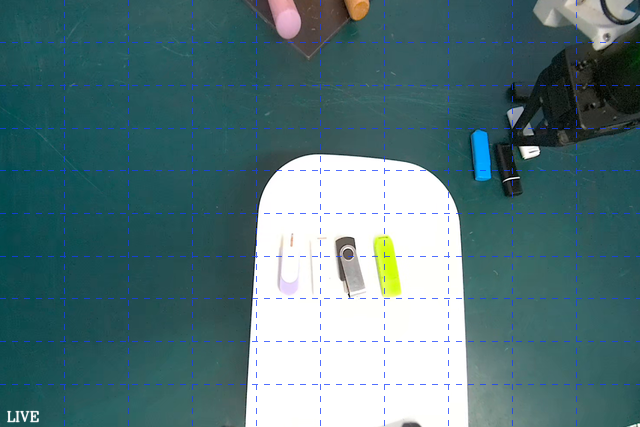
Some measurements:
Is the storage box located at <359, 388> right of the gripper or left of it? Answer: Right
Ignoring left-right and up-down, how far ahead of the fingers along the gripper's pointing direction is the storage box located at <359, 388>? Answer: Roughly 5.1 inches
